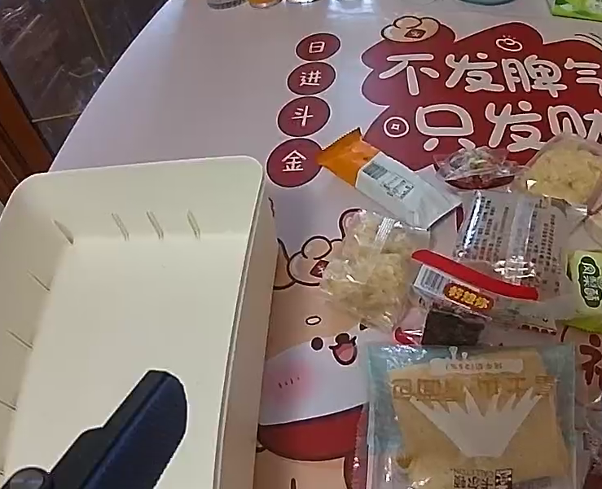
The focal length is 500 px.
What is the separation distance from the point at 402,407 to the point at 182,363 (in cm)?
17.2

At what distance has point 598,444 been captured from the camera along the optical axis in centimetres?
27.2

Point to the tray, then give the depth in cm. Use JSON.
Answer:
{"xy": [248, 334], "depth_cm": 31.0}

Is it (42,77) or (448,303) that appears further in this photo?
(42,77)

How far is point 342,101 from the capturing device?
1.704 ft

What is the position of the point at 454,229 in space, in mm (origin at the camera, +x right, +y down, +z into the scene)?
(126, -12, 401)

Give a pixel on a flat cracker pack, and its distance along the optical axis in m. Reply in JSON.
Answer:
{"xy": [472, 432], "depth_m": 0.278}

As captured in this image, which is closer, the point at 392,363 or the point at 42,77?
the point at 392,363

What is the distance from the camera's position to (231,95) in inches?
21.98

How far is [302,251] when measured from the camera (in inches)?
16.35

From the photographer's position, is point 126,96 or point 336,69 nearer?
point 336,69

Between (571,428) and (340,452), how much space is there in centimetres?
15.4

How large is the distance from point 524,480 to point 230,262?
0.917 ft

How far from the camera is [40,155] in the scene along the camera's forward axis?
1203 millimetres

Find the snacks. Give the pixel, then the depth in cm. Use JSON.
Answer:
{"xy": [499, 285], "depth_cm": 28.9}

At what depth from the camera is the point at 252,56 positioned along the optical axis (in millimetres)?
600

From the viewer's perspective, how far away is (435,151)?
1.493ft

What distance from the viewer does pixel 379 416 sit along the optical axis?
0.313 meters

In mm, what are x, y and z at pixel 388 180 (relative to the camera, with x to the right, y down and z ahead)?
(74, -54, 417)

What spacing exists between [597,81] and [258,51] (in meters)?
0.418
